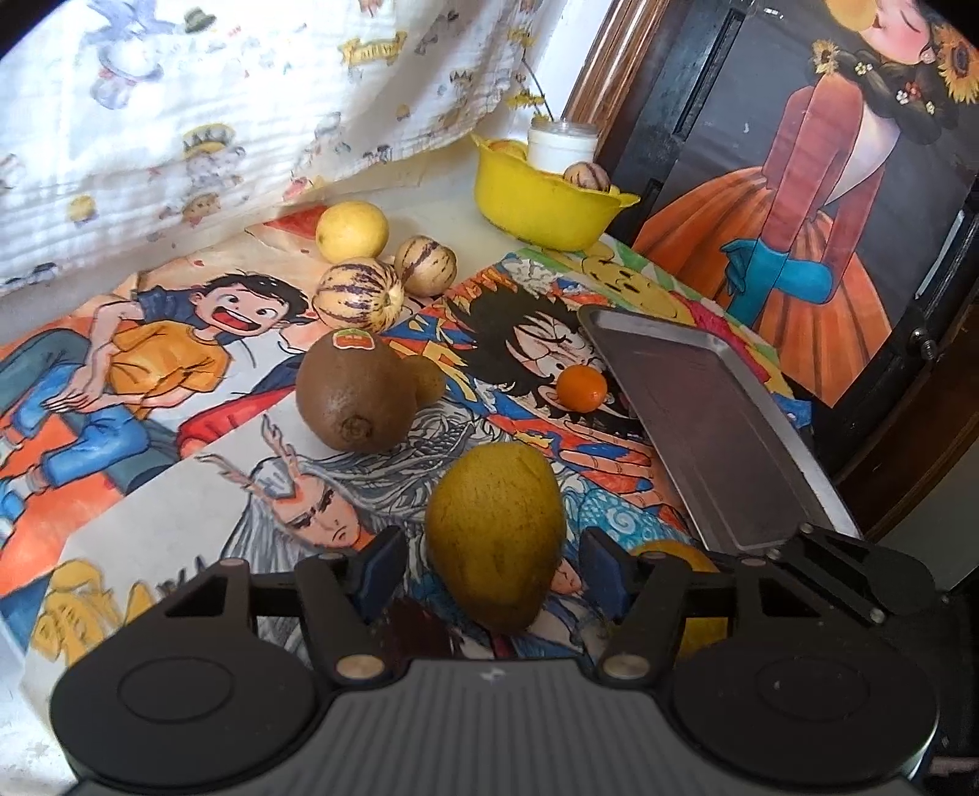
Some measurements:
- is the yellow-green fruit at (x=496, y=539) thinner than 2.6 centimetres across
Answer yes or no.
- No.
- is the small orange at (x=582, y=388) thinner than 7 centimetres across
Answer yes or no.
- Yes.
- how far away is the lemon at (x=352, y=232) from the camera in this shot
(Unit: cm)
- Approximately 31.0 centimetres.
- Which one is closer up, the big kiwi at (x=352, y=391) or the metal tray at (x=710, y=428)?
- The big kiwi sits closer.
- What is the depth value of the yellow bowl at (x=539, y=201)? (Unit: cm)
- Its depth is about 45.9 centimetres.
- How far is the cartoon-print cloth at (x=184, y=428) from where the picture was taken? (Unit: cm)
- 17.7 centimetres, roughly.
